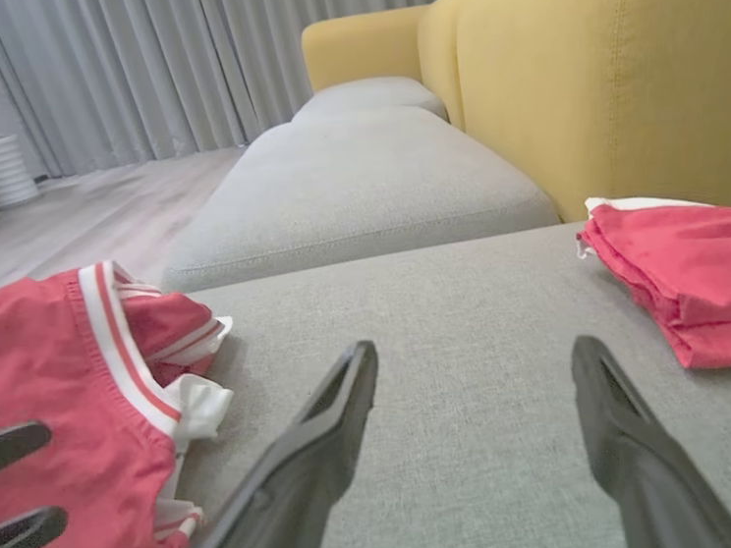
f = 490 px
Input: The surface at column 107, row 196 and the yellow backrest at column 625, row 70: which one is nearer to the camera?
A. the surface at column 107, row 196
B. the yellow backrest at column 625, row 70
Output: B
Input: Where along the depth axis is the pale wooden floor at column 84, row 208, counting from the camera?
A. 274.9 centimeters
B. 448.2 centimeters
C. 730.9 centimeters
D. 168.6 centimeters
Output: A
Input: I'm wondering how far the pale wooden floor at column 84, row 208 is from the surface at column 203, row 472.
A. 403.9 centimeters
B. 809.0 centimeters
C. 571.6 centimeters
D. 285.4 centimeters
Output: D
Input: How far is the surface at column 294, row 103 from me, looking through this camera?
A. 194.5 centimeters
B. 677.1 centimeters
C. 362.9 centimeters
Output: C
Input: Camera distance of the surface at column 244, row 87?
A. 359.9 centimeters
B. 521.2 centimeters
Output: A
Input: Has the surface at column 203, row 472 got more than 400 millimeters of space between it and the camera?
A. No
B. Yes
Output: A
